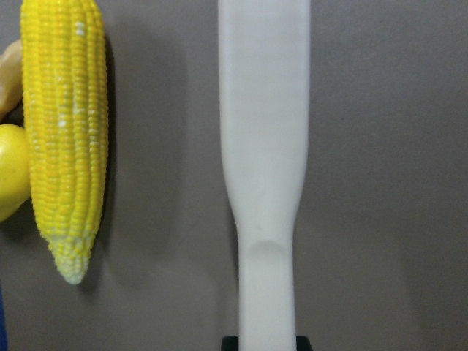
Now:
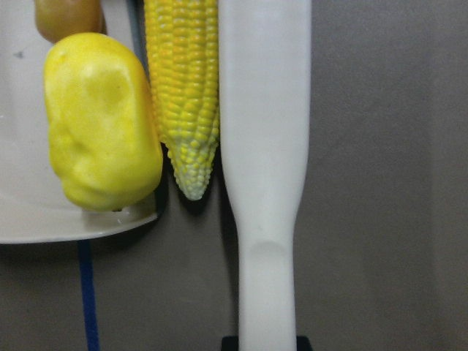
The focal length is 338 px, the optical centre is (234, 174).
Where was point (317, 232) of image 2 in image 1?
[187, 305]
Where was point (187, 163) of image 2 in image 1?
[64, 255]
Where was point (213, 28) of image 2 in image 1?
[74, 149]
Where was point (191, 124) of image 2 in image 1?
[65, 225]
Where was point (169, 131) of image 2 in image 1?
[46, 230]
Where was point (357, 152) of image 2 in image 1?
[213, 235]
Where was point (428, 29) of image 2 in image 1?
hidden
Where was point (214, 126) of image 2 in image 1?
[88, 224]
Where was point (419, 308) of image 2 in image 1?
out of view
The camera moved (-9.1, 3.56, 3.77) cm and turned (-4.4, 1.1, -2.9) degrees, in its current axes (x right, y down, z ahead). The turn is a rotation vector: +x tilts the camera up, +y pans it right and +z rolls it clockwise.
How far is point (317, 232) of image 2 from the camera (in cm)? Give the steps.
Match in image 1: (187, 305)
Lens distortion: small
With the camera's turn undone = (187, 305) rotated by (4.4, -1.1, 2.9) degrees = (176, 274)
Parallax in x = 176 - 317 = -141 px
Pixels from centre = 176 - 234 = -58 px
Depth = (focal length * move right - pixels from centre * move ahead) / parallax = (338 * (-9.1) - (-58) * 3.77) / (-141) = (-3075.8 - (-218.66)) / (-141) = -2857.14 / (-141) = 20.3 cm
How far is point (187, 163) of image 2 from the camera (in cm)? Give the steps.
Match in image 1: (64, 255)
Lens distortion: small
With the camera's turn undone = (64, 255) rotated by (4.4, -1.1, 2.9) degrees = (55, 220)
Parallax in x = 55 - 187 = -132 px
Pixels from centre = 55 - 234 = -179 px
Depth = (focal length * move right - pixels from centre * move ahead) / parallax = (338 * (-9.1) - (-179) * 3.77) / (-132) = (-3075.8 - (-674.83)) / (-132) = -2400.97 / (-132) = 18.2 cm
